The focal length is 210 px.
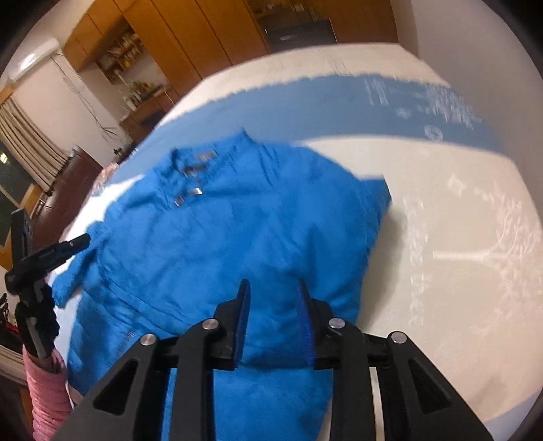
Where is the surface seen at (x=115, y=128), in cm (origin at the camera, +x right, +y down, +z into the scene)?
(-209.4, -138.7, 194.3)

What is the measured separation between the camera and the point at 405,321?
0.427 ft

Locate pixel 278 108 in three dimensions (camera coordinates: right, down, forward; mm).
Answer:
(13, -243, 361)

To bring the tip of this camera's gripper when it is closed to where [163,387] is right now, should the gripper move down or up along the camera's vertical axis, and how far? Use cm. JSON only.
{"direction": "down", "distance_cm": 2.2}

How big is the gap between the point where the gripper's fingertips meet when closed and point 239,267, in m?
0.06

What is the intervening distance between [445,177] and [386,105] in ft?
0.60

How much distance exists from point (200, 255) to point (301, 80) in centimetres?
48.1

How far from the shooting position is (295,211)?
179mm

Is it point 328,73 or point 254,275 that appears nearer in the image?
point 254,275

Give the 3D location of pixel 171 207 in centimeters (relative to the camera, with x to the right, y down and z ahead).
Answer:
(-14.1, -3.4, 26.9)

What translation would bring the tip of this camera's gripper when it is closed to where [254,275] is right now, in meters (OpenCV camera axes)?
(-0.015, -0.002, 0.034)

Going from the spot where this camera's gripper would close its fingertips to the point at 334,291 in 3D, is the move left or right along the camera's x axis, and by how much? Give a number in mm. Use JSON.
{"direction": "right", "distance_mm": 44}

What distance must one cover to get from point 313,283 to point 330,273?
14mm

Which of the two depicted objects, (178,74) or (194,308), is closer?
(194,308)

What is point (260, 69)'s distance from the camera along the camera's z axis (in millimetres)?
606

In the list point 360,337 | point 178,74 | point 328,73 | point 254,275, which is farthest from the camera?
point 178,74

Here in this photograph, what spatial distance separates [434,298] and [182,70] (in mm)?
2355

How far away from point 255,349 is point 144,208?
285 mm

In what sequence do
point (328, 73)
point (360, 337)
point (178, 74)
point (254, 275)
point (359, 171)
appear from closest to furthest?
point (360, 337)
point (254, 275)
point (359, 171)
point (328, 73)
point (178, 74)

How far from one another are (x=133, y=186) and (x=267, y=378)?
16.46 inches

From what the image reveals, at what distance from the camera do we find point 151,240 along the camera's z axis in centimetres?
24.4

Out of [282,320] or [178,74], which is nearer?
[282,320]

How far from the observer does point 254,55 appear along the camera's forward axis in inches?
52.63

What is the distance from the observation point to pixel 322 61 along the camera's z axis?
19.22 inches

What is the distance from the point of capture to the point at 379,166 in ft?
0.70

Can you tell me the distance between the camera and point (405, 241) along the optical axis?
6.40 inches

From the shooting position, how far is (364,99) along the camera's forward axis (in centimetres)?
29.6
